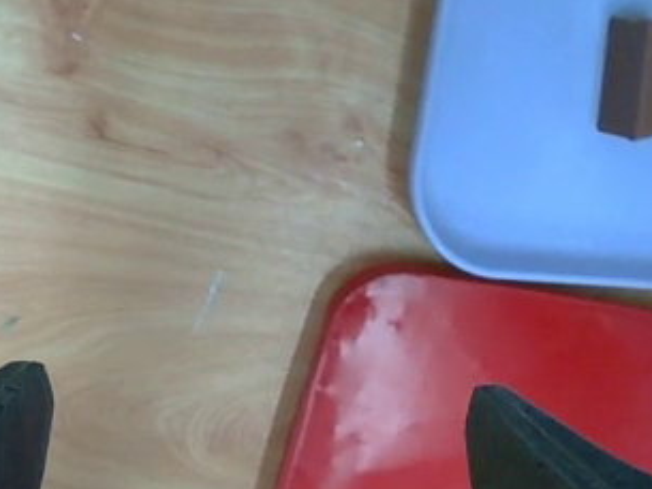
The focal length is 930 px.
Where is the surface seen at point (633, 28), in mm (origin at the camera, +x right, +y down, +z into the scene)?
(93, -65, 291)

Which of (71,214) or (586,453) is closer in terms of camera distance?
(586,453)

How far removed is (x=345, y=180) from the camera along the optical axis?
29.8 cm

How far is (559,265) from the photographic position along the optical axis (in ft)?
1.04

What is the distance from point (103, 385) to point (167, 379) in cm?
2.1

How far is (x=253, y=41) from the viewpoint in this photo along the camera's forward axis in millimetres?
278

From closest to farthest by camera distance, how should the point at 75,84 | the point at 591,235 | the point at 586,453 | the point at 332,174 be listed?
the point at 586,453 → the point at 75,84 → the point at 332,174 → the point at 591,235

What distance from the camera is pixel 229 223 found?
0.962ft

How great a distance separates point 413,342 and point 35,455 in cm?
19.5

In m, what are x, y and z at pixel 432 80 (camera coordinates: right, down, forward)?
(0.031, -0.049, 0.282)

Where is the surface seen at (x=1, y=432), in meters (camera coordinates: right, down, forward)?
(-0.043, 0.025, 0.119)

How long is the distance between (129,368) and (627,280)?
0.17 m

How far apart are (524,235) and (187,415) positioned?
5.09 inches

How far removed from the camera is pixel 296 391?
31.7cm

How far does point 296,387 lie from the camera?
316 millimetres

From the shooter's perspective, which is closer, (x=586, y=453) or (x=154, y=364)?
(x=586, y=453)

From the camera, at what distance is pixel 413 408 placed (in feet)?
1.07

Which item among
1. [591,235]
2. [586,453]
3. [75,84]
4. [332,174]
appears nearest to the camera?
[586,453]

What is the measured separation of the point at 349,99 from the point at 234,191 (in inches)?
1.81

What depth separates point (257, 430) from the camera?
0.32 metres

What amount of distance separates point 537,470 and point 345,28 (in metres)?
0.20

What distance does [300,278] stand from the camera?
30.5cm

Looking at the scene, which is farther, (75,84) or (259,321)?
(259,321)
